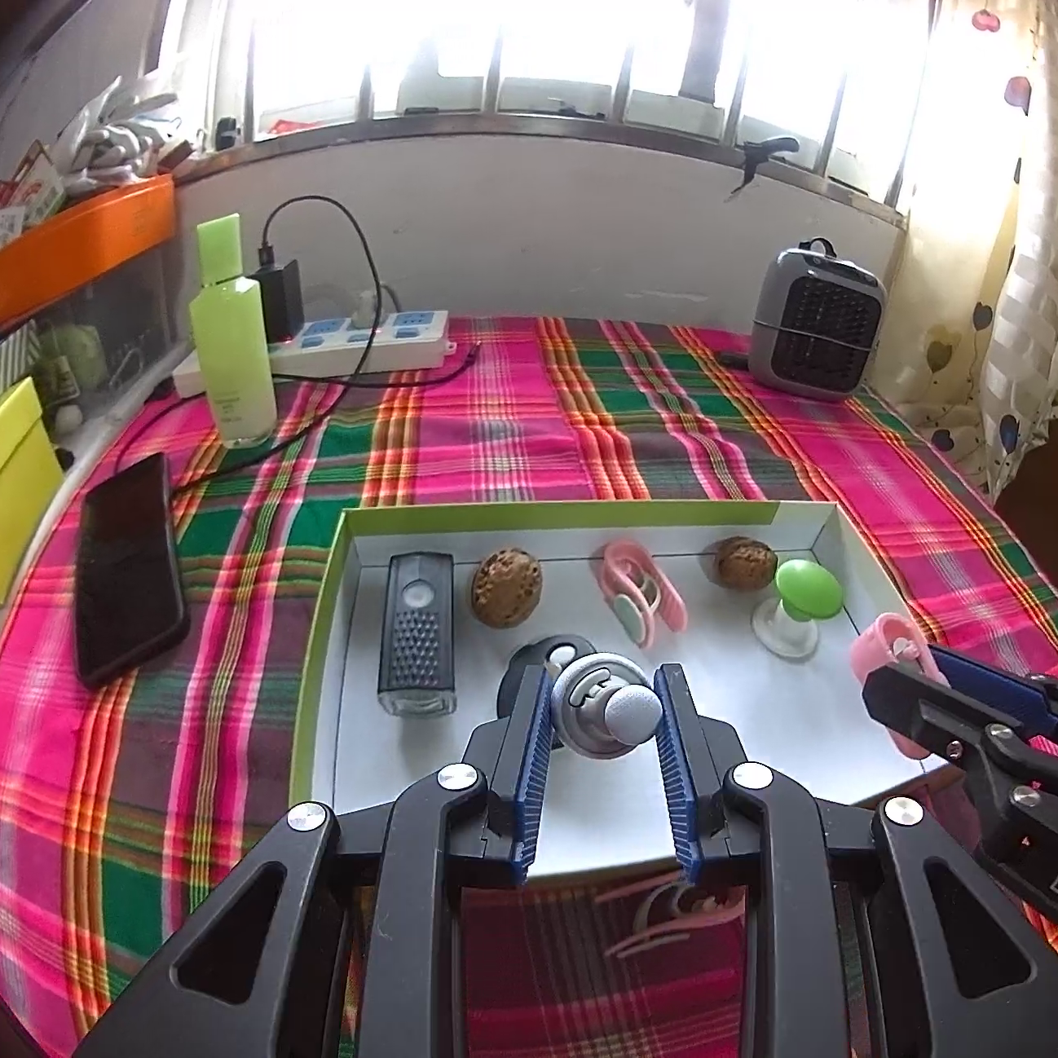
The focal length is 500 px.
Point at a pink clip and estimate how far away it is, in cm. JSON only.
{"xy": [640, 592], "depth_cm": 20.4}
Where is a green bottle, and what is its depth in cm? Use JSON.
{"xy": [227, 324], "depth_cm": 21.3}
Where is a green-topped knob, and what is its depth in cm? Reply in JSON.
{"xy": [812, 592], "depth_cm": 19.9}
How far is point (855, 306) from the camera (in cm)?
35.4
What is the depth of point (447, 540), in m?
0.21
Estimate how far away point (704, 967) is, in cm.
11.9
